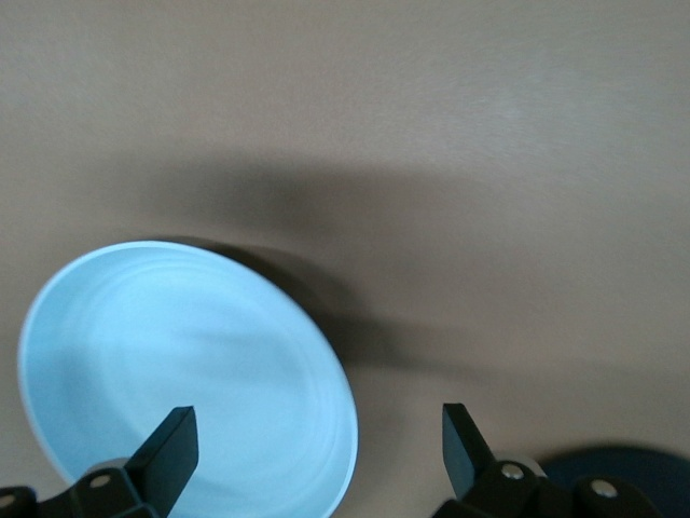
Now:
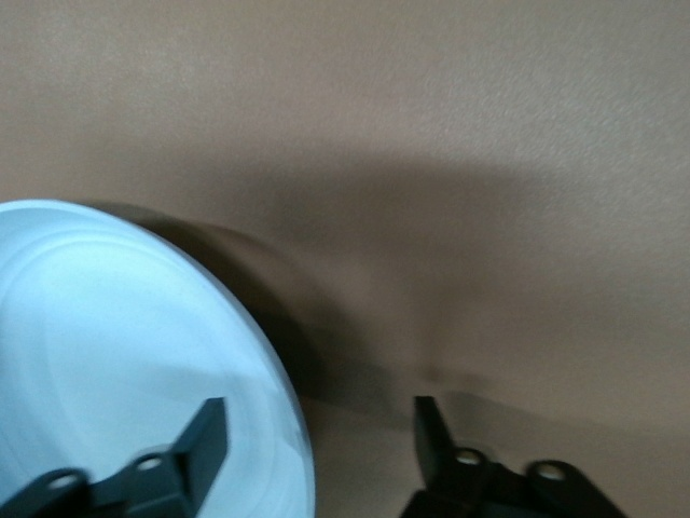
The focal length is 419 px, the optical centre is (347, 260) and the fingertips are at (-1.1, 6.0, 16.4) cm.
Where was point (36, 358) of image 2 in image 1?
[117, 374]
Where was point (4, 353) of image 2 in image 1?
[90, 375]
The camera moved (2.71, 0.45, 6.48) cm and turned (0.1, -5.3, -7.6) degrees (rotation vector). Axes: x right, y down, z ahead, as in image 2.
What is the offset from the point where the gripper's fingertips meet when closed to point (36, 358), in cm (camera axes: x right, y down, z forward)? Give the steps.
Same point in image 1: (117, 374)
Lens distortion: small
Without the rotation = (117, 374) rotated by (-0.1, 5.3, 7.6) degrees = (153, 342)
Shift in x = 153 - 36 = 117 px
Pixels from centre = 153 - 347 = -194 px
Depth = (focal length * move right - pixels from centre * move ahead) / shift = (419 * 2.71 - (-194) * 6.48) / 117 = (1135.49 - (-1257.12)) / 117 = 2392.61 / 117 = 20.4 cm
Right of the camera ~ -15.4 cm
Down from the camera ~ 4.9 cm
From the fingertips = (right, down, depth) - fingertips = (-15.4, 4.9, 20.4) - (-1.1, 6.0, 16.4) = (-14.3, -1.1, 4.0) cm
Between the fingers? no
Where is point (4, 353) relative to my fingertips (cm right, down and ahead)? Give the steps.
Same point in image 1: (90, 375)
Lens distortion: small
Without the rotation = (90, 375) rotated by (-0.1, 5.3, 7.6) degrees = (128, 339)
Shift in x = 128 - 4 = 124 px
Pixels from centre = 128 - 347 = -219 px
Depth = (focal length * move right - pixels from centre * move ahead) / shift = (419 * 2.71 - (-219) * 6.48) / 124 = (1135.49 - (-1419.12)) / 124 = 2554.61 / 124 = 20.6 cm
Right of the camera ~ -17.1 cm
Down from the camera ~ 4.6 cm
From the fingertips = (right, down, depth) - fingertips = (-17.1, 4.6, 20.6) - (-1.1, 6.0, 16.4) = (-16.0, -1.4, 4.2) cm
Between the fingers? no
